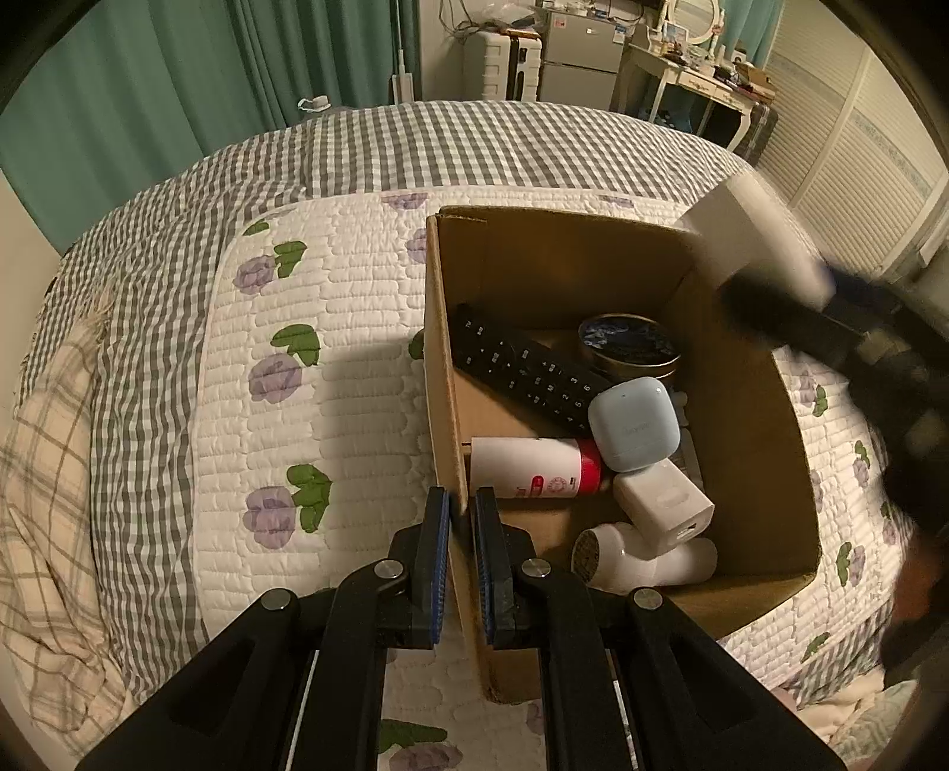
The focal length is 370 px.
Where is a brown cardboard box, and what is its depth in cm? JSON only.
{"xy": [442, 380], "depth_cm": 13.8}
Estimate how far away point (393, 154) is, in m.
0.345
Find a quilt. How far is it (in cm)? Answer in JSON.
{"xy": [333, 380], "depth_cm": 24.4}
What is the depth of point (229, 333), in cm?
25.8
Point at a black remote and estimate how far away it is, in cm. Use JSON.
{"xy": [522, 365], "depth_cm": 22.3}
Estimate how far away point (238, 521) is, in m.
0.214
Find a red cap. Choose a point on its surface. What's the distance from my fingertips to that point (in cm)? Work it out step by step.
Where the fingertips would meet: pixel (460, 503), depth ~ 13.1 cm
Red cap: pixel (590, 467), depth ~ 19.3 cm
Forward = object depth - fingertip depth = 19.3 - 13.1 = 6.2 cm
Right of the fingertips ~ 7.2 cm
Down from the fingertips ~ -0.2 cm
Straight-line distance = sqrt(forward**2 + right**2 + down**2) = sqrt(6.2**2 + 7.2**2 + (-0.2)**2) = 9.5 cm
